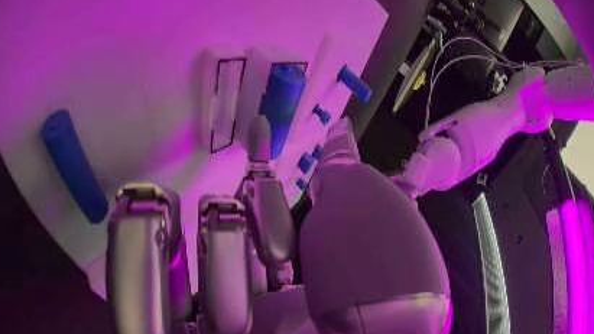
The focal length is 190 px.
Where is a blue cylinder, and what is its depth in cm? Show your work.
Pixel: (281, 106)
Endpoints: (260, 101), (294, 112)
Apparent size = sqrt((294 - 260)^2 + (112 - 101)^2) = 36 px
Physical size: about 2.5 cm
Distance = focal length * physical size / apparent size = 190 * 2.5 / 36 = 13.2 cm
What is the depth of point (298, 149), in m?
0.27
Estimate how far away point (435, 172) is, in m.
0.32
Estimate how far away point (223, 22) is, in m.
0.09
